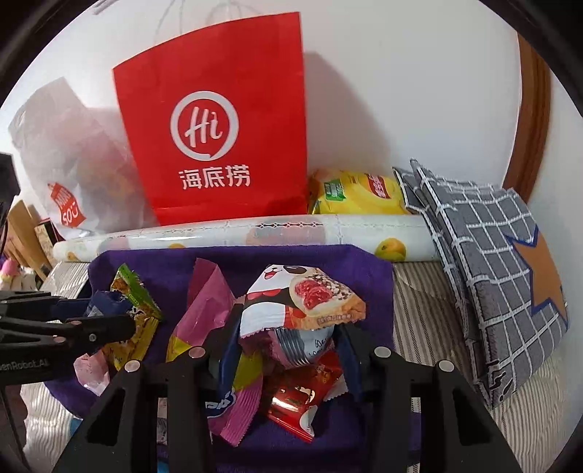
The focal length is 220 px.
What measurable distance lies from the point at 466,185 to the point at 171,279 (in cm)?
45.1

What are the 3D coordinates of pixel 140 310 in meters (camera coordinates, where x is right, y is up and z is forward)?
(-0.147, -0.058, 0.185)

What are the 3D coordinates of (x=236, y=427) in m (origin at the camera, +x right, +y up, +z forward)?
(-0.034, -0.117, 0.114)

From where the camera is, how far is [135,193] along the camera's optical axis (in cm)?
28.7

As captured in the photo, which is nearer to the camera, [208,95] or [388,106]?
[208,95]

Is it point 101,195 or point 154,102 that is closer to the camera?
point 154,102

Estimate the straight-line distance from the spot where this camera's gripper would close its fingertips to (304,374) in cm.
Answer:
4.7

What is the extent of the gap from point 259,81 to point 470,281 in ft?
0.897

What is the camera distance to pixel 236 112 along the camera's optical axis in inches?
7.59

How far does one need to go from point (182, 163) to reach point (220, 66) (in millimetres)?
128

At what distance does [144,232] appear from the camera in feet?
0.812

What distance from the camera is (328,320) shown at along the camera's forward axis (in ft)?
0.270

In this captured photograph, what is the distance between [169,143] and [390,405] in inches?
11.67

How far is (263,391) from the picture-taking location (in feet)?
0.428

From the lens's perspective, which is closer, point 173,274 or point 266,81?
point 266,81

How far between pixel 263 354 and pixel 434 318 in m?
0.185

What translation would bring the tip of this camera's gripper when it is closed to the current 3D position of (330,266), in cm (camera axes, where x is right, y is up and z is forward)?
(4.2, 2.2, 9.4)

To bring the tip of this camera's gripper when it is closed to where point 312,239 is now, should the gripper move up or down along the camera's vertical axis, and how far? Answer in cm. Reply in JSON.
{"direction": "up", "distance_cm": 5.0}

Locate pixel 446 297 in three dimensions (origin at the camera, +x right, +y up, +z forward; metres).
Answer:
(0.184, -0.052, 0.208)

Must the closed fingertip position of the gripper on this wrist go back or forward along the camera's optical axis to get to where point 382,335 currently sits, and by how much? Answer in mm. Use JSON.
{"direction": "forward", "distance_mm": 27}

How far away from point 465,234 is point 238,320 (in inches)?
8.72

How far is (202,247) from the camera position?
0.236 metres

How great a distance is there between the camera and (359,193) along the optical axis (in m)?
0.289

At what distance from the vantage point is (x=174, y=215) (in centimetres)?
29.0

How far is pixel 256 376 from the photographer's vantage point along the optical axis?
0.383ft

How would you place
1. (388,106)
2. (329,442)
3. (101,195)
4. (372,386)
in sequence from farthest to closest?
(388,106) > (101,195) > (329,442) > (372,386)

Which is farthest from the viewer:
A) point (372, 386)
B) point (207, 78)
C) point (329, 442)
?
point (207, 78)
